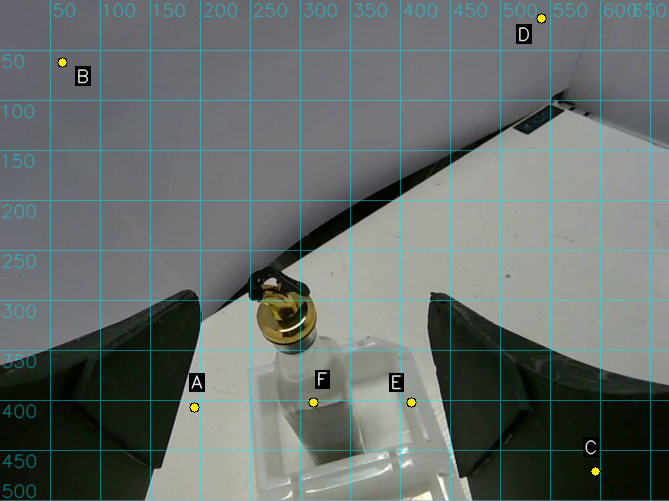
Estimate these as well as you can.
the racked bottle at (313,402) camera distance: 30.4cm
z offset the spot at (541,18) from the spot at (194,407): 15.2cm
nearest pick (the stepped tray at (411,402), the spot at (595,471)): the spot at (595,471)
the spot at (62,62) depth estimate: 34.0cm
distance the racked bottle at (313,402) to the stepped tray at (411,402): 15.9cm
